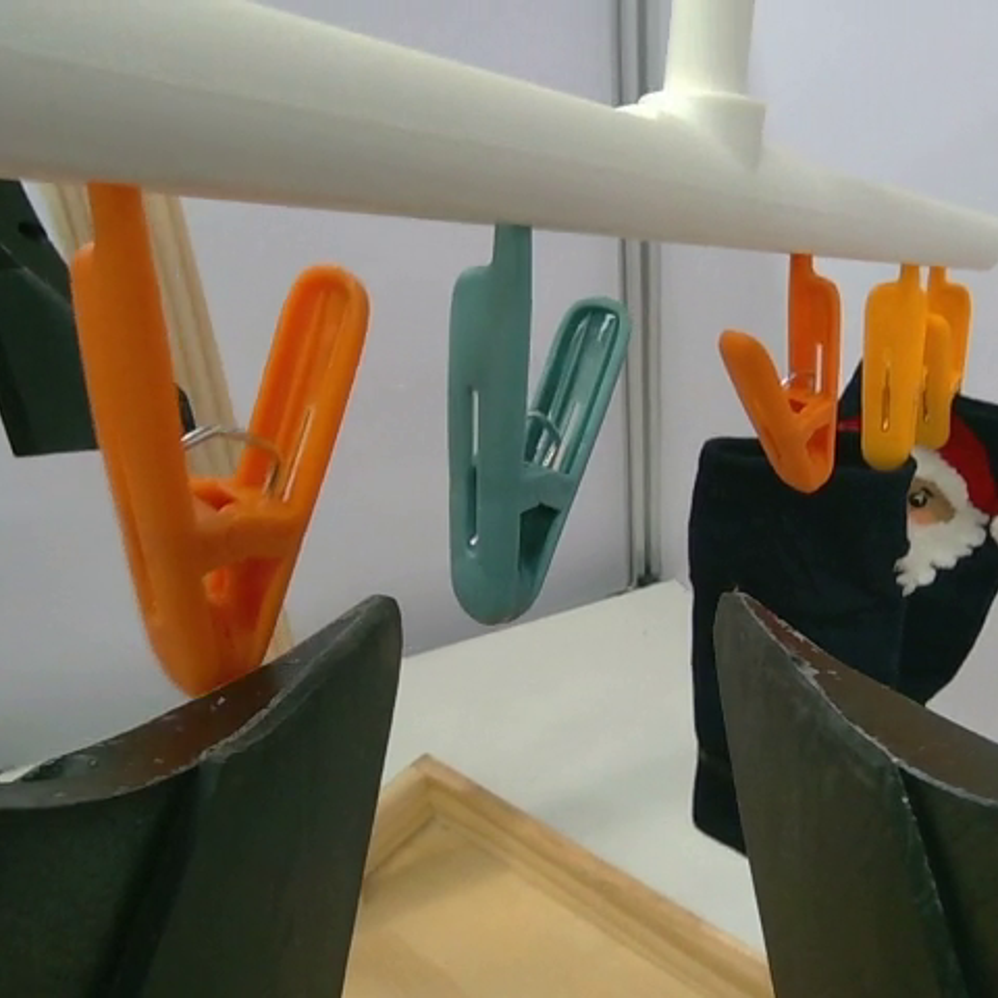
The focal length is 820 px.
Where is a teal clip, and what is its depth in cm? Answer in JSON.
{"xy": [516, 460], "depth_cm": 13.0}
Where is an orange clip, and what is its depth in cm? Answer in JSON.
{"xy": [213, 522], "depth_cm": 9.5}
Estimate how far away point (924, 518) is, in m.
0.307
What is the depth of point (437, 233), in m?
0.697
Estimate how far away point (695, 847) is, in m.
0.592
